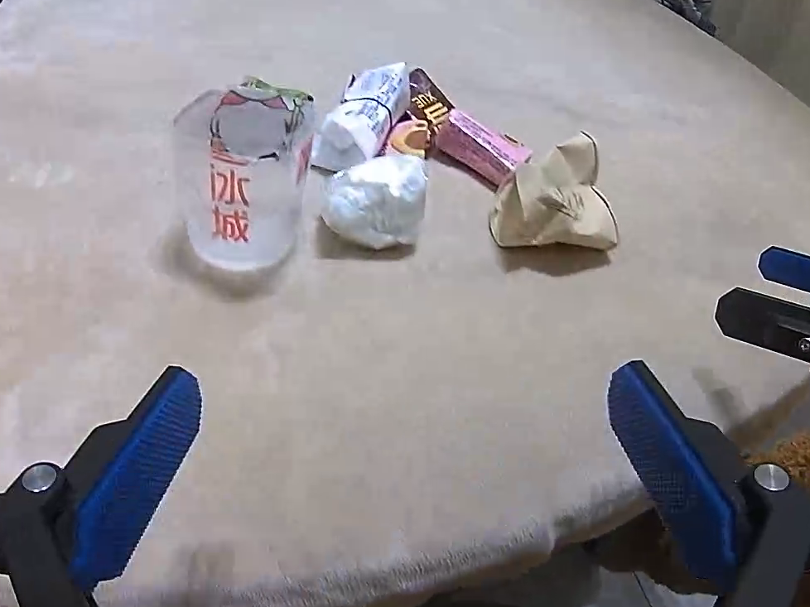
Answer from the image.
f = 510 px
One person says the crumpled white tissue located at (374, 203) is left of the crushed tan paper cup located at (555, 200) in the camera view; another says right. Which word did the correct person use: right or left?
Left.

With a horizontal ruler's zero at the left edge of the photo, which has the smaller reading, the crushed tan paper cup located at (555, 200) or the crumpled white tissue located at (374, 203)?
The crumpled white tissue.

